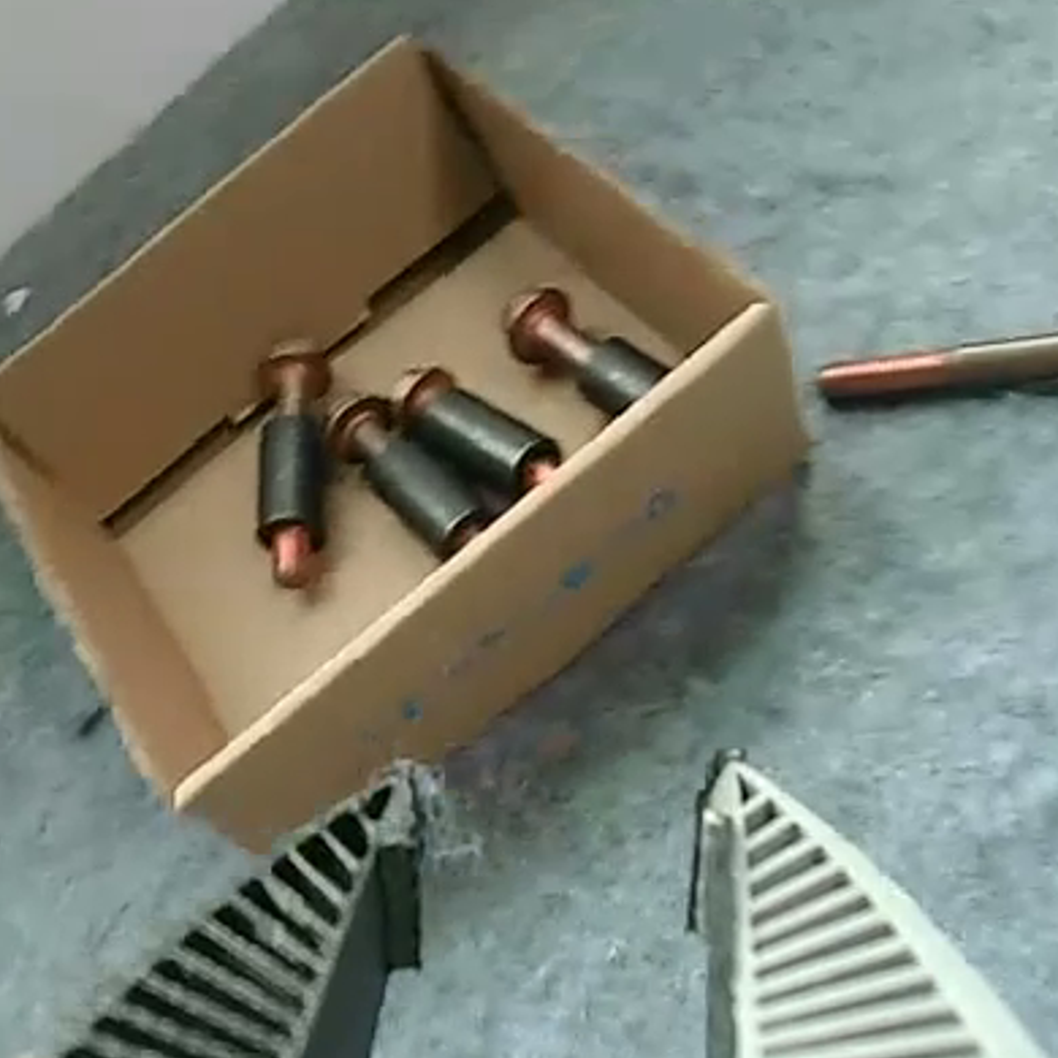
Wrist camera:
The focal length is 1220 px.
The real-world width of the open cardboard box is close to 6.2 inches.
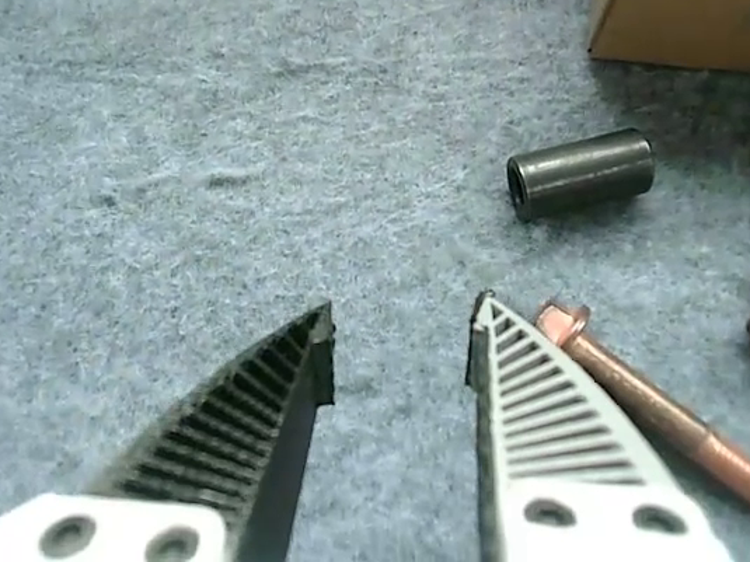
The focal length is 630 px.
The real-world width of the loose black sleeve is close to 0.7 inches.
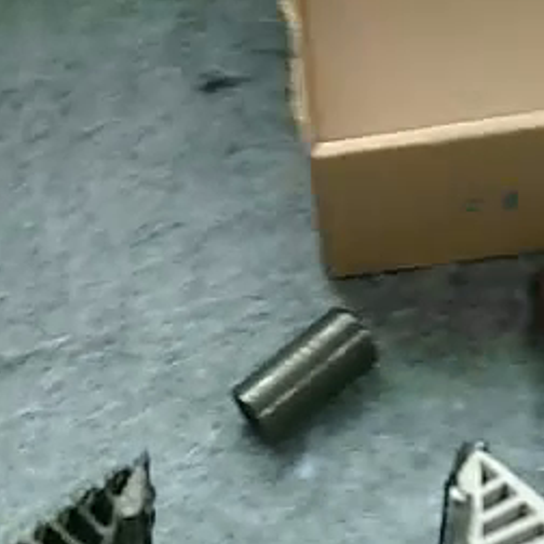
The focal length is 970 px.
The real-world width of the loose sleeve is close to 0.7 inches.
